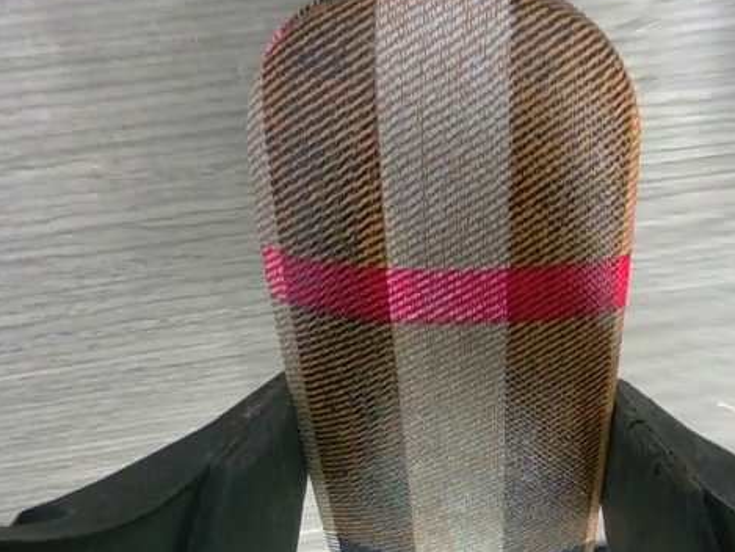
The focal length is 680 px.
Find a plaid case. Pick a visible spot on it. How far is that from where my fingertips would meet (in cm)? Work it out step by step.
Where the fingertips would meet: at (449, 391), depth ≈ 14.9 cm
Plaid case: at (444, 132), depth ≈ 9.6 cm
Forward = object depth - fingertip depth = 9.6 - 14.9 = -5.3 cm
Right of the fingertips ≈ 0.0 cm
Down from the fingertips ≈ -4.3 cm
Distance = √(forward² + right² + down²) = √((-5.3)² + 0.0² + (-4.3)²) = 6.8 cm
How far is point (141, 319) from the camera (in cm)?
17.5
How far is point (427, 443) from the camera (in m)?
0.121
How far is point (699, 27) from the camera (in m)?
0.155
